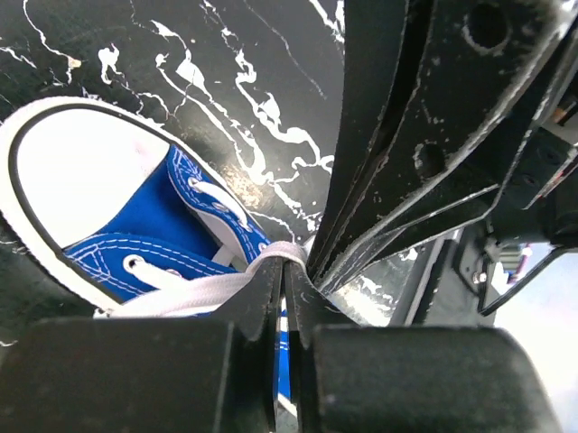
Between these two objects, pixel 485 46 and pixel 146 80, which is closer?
pixel 485 46

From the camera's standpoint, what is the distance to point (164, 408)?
3.4 centimetres

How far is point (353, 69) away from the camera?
0.304 feet

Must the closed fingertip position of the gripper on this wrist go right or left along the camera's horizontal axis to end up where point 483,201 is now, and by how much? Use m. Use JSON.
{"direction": "right", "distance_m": 0.075}

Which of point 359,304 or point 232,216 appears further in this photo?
point 359,304

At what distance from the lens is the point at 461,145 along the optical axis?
3.07 inches

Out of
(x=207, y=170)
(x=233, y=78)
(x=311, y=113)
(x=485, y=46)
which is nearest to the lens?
(x=485, y=46)

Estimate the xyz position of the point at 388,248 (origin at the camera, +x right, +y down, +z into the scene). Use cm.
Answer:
(4.0, 1.2, 14.2)

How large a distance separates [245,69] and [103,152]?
0.441 feet

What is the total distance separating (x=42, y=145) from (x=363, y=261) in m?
0.137

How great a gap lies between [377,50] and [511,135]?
0.135ft

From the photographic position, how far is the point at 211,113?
23.1cm

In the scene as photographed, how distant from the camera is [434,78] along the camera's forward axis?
0.073 m

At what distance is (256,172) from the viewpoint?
246 millimetres

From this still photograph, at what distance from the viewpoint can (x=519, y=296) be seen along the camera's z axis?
46.7 centimetres

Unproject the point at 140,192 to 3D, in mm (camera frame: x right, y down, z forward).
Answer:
(-67, -12, 157)

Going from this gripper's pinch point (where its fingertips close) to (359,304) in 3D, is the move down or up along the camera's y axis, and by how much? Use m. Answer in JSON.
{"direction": "down", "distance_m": 0.051}

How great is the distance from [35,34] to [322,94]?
195 millimetres

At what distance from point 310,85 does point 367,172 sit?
0.205 meters

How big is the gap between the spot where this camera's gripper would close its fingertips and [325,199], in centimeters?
14.1

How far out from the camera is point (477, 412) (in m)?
0.029

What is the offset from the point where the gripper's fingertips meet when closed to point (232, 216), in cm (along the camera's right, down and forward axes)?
(-2.7, -2.1, 2.5)

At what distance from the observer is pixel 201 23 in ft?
0.765

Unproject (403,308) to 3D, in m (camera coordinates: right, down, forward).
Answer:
(0.108, 0.086, 0.337)

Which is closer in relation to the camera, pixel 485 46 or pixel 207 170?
pixel 485 46

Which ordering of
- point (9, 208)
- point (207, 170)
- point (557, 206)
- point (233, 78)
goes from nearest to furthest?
point (9, 208) → point (207, 170) → point (233, 78) → point (557, 206)

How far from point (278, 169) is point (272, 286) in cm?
16.1
